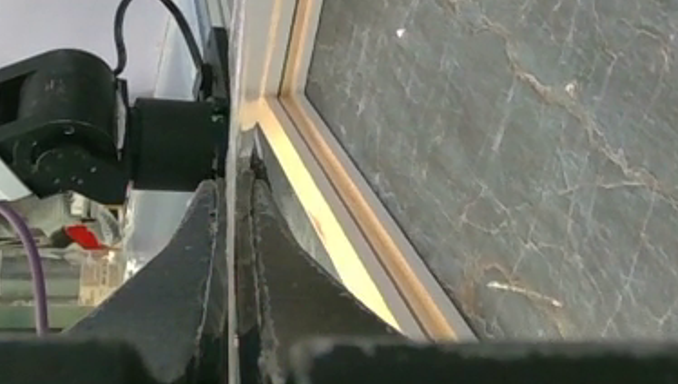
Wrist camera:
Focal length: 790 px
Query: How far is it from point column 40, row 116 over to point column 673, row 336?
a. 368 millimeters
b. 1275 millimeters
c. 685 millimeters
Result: a
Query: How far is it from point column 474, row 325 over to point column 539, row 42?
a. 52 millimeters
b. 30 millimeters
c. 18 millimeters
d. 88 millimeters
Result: d
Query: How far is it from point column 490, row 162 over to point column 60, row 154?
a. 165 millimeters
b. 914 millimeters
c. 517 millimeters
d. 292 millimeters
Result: d
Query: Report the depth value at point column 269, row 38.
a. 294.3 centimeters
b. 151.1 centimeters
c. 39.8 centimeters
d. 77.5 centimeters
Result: c
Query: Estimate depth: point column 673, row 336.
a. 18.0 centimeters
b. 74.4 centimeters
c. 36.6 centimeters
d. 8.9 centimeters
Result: a
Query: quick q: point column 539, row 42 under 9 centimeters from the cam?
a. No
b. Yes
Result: a
